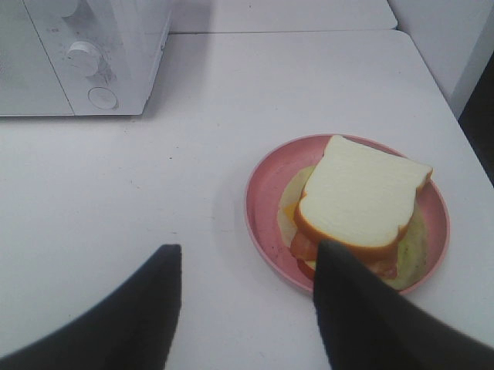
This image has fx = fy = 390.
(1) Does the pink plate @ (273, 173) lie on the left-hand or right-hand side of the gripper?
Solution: right
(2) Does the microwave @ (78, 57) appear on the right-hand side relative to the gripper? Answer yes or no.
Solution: no
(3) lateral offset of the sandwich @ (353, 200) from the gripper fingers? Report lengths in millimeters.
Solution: 108 millimeters right
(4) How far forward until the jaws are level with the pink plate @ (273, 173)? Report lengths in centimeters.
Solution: approximately 32.4 centimeters
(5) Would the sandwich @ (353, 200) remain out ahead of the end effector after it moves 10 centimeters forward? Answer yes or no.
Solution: yes
